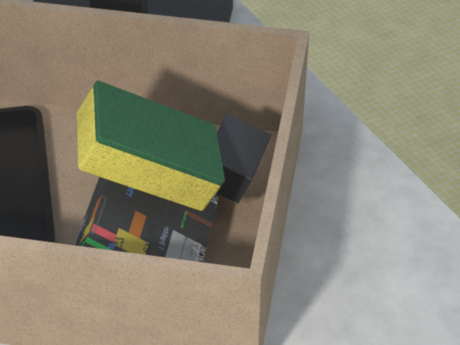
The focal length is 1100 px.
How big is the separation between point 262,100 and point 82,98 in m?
0.181

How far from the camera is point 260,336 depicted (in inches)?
33.16

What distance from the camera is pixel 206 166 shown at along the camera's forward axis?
86.5 centimetres

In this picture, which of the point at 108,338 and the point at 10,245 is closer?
the point at 10,245

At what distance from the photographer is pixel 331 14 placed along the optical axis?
9.244ft

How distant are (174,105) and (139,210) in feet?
0.646

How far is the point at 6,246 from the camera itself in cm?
79.9

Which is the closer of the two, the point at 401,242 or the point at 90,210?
the point at 90,210

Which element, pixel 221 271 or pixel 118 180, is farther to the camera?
pixel 118 180

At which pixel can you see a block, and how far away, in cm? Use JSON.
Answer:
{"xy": [239, 154], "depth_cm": 92.3}

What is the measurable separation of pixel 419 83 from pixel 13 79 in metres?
1.681

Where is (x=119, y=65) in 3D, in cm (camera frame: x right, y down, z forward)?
(-10.5, -10.2, 104.3)

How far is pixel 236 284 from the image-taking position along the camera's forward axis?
78.5 cm

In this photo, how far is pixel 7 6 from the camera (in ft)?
3.339

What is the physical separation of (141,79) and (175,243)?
0.218 metres

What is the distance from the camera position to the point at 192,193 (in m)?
0.867

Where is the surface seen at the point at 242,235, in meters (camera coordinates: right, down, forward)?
(0.011, 0.056, 0.967)

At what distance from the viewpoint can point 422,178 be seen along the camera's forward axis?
2379 millimetres
